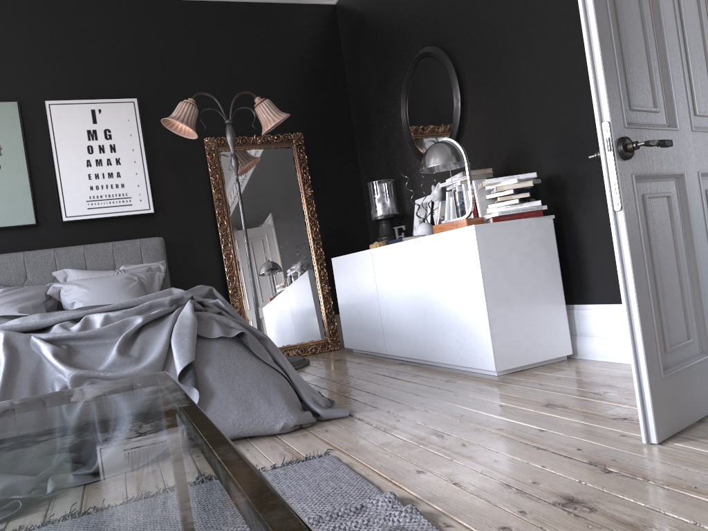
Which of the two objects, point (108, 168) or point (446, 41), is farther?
point (108, 168)

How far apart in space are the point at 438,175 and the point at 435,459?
3.17 metres

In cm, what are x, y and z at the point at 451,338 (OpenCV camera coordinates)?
(61, 38, 387)

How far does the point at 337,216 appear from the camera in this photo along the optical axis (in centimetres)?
629

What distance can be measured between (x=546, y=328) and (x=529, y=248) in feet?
1.59

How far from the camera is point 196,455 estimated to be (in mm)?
552

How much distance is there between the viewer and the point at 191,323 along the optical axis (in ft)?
9.94

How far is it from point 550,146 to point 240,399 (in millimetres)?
2371

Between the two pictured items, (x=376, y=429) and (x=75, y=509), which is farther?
(x=376, y=429)

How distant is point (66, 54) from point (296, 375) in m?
3.98

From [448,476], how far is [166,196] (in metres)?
4.42

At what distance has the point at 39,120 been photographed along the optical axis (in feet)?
17.4

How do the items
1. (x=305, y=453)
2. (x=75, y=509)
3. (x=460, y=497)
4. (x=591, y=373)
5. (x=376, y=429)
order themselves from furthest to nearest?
1. (x=591, y=373)
2. (x=376, y=429)
3. (x=305, y=453)
4. (x=460, y=497)
5. (x=75, y=509)

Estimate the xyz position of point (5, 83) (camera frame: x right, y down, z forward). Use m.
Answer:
(-2.97, -1.66, 5.23)

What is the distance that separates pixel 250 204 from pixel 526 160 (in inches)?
112

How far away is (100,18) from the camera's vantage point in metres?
5.54

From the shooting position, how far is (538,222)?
3.62m

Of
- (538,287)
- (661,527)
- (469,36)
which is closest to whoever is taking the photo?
(661,527)

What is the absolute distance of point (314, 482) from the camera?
2148mm

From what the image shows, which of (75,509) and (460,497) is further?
(460,497)

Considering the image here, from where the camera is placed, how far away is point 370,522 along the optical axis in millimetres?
1709

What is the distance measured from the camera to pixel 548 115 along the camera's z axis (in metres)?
3.72

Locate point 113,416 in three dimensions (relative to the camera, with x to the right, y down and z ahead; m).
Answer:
(-0.32, 0.19, 0.82)
